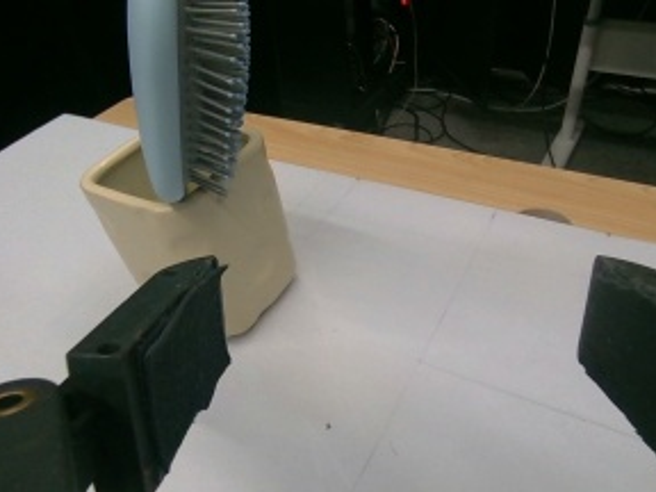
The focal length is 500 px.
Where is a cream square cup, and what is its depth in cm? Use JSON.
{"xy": [228, 226], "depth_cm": 26.1}
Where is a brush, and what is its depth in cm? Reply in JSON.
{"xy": [187, 35], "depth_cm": 17.3}
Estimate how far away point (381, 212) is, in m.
0.39
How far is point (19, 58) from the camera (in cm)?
112.0
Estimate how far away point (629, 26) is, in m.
1.33
